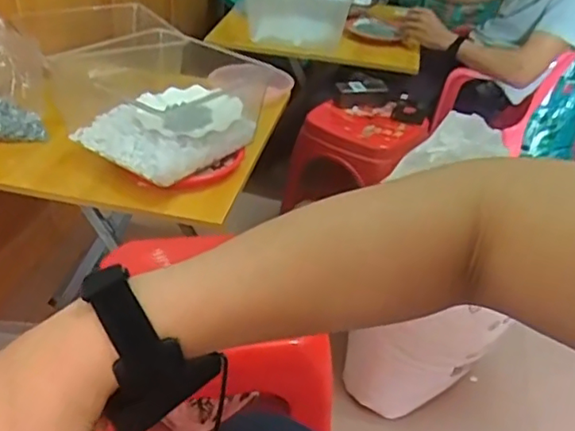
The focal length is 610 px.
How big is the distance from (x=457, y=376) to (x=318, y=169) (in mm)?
604

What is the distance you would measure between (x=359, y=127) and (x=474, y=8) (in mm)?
780

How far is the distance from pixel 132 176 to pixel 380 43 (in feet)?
3.586

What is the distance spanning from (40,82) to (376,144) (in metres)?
0.776

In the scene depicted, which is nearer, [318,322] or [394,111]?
[318,322]

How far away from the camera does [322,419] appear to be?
3.127 ft

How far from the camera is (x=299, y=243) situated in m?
0.330

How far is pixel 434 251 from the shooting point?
1.066ft

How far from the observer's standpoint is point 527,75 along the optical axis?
170.4 centimetres

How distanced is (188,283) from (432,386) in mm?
1095

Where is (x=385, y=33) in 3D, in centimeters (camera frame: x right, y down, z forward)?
(29.7, -55.3, 192.4)

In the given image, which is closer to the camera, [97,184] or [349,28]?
[97,184]

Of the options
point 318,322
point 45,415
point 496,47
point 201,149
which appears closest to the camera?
point 45,415

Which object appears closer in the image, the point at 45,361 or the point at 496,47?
the point at 45,361

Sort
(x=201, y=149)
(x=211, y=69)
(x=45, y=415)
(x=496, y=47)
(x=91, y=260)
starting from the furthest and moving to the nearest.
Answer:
(x=496, y=47)
(x=211, y=69)
(x=91, y=260)
(x=201, y=149)
(x=45, y=415)

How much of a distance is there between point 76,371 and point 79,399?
15 millimetres

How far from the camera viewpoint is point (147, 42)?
1.286 m

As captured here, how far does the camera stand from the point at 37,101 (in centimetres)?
117.0

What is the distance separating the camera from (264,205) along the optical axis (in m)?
2.024

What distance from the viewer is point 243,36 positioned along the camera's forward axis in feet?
7.313

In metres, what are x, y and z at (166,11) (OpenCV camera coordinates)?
(-0.510, -0.851, 2.577)

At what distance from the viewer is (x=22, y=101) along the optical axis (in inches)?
46.17

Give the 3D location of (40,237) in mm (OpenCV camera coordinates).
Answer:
(-704, 63, 1683)
